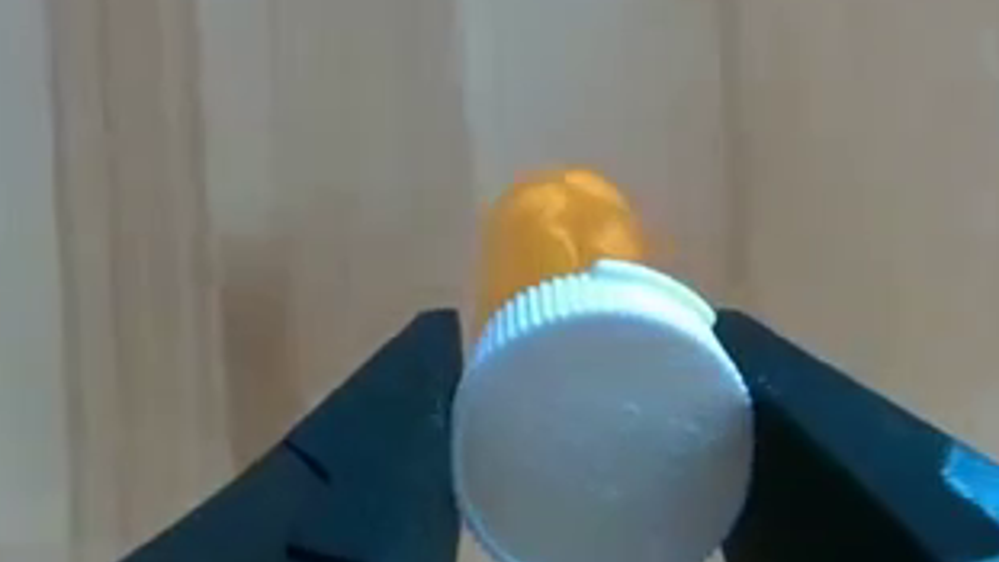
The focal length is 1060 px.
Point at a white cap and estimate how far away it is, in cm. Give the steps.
Position in the image: (602, 399)
Opposite edges: (454, 430), (750, 430)
Apparent span = 750 - 454 = 296 px
True span: about 2.3 cm
Distance from the camera = focal length * true span / apparent span = 1060 * 2.3 / 296 = 8.2 cm
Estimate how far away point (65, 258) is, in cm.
17.0
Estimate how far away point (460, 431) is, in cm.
8.1
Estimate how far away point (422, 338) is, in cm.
9.9
